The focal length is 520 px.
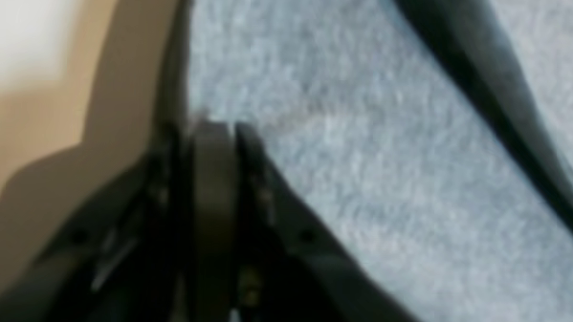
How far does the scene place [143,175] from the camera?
98mm

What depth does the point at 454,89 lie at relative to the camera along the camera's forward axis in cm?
19.0

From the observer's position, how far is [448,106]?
0.19 meters

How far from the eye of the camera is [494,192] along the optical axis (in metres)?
0.20

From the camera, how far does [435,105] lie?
183mm

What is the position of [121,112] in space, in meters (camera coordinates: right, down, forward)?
(-0.042, -0.012, 0.126)

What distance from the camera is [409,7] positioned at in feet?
0.60

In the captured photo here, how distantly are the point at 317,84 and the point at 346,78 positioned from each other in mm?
11

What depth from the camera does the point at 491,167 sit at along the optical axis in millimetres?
196

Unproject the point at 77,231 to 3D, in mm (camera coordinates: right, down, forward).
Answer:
(-35, 12, 82)

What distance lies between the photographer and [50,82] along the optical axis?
115 mm

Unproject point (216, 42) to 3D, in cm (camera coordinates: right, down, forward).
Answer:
(-1.9, -3.1, 13.7)

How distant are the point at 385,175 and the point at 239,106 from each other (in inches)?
2.15

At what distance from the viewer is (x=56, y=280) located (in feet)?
0.23
